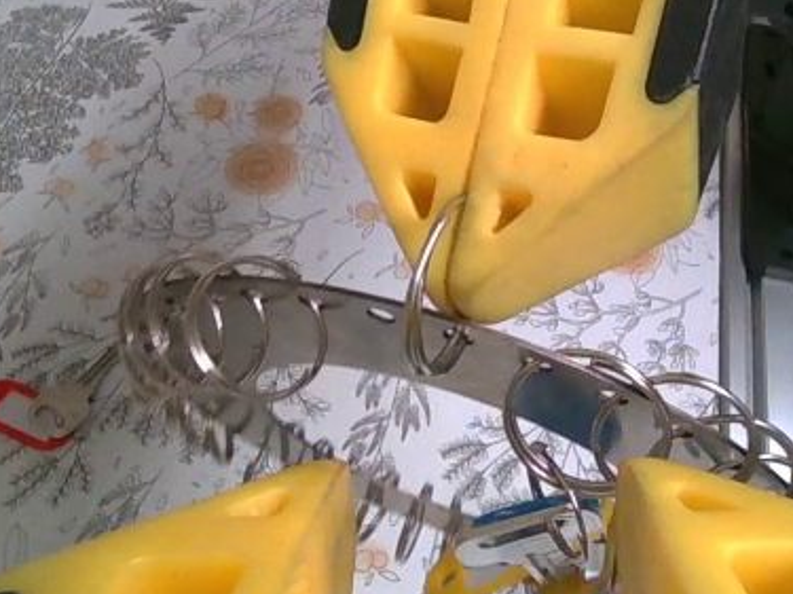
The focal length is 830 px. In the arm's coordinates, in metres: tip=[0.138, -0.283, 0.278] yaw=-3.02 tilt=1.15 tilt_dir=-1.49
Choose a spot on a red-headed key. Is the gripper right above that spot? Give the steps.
Red-headed key: at (17, 411)
Going straight down, the gripper lands: below the image
Gap right in the image ≈ -0.185 m
Gap up in the image ≈ 0.126 m
Image right, in the arm's axes = (cos(yaw), sin(yaw)) = (cos(-3.02), sin(-3.02)) = (-0.993, -0.121)
Image up, in the arm's axes = (-sin(yaw), cos(yaw)) = (0.121, -0.993)
Move = gap right * image right + gap up * image up = -0.185 * (-0.993, -0.121) + 0.126 * (0.121, -0.993) = (0.199, -0.103) m
Goal = tip + move = (0.138, -0.283) + (0.199, -0.103) = (0.337, -0.386) m
Distance to move = sqrt(0.199^2 + (-0.103)^2) = 0.224 m
Lined up (within 0.02 m)? 0.224 >= 0.02, so no
